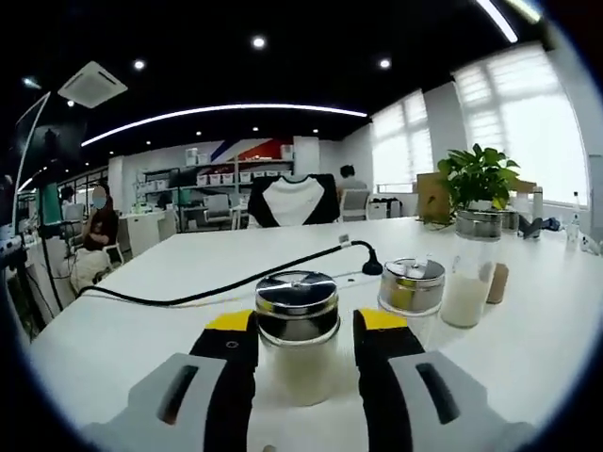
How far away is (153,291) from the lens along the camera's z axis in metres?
0.233

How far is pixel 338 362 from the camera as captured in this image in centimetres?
13.7

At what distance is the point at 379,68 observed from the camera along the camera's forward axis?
2305mm

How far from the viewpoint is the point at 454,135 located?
188.4 cm

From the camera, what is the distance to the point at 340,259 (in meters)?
0.409

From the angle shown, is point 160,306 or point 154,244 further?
point 154,244

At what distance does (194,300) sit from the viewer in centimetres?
22.8

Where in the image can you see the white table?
(141, 325)

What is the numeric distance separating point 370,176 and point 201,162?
4.106 metres

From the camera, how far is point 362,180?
175.60 inches

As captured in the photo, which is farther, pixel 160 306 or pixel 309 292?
pixel 160 306

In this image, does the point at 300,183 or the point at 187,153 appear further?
the point at 187,153

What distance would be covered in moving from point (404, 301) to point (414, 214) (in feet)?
10.838

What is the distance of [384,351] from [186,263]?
446mm

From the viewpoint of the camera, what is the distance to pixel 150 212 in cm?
269.7

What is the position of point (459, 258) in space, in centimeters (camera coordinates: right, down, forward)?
(14.8, 3.3, 15.1)

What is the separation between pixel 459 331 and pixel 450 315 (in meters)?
0.022

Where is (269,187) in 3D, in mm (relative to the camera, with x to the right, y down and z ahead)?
(-204, -197, 1040)
